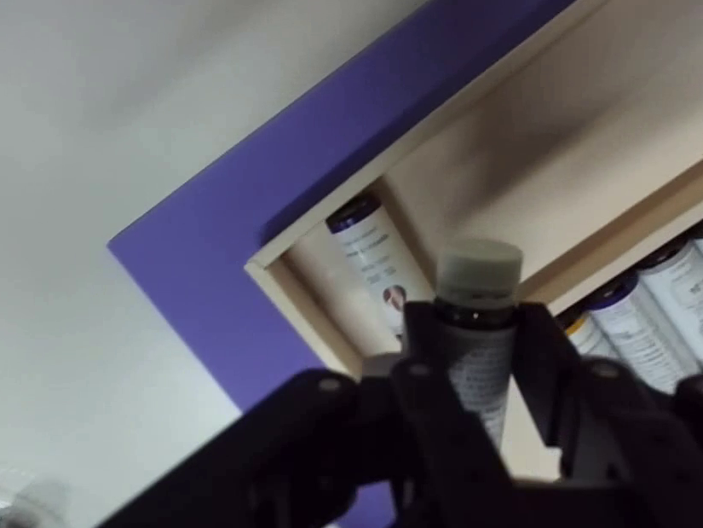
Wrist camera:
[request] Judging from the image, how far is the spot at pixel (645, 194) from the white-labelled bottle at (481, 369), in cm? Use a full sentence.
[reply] Between the spot at pixel (645, 194) and the white-labelled bottle at (481, 369), the distance is 14.7 centimeters.
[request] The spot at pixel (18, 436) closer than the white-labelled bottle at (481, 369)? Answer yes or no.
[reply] no
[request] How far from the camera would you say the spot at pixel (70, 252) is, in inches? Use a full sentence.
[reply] The depth of the spot at pixel (70, 252) is 11.1 inches.
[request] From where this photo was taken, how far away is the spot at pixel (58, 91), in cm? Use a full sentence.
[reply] The distance from the camera to the spot at pixel (58, 91) is 26.3 centimeters.
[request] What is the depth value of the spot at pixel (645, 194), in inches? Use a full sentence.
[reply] The spot at pixel (645, 194) appears at a camera distance of 10.1 inches.
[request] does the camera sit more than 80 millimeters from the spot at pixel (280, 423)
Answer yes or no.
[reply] yes
